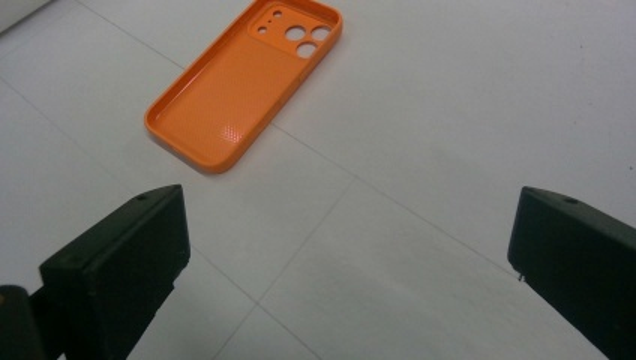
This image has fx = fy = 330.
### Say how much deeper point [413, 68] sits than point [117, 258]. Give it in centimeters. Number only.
17

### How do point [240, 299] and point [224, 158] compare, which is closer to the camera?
point [240, 299]

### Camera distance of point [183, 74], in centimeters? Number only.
23

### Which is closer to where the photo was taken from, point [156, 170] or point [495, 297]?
point [495, 297]

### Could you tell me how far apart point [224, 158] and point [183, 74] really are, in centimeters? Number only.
8

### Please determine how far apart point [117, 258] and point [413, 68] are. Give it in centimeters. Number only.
22

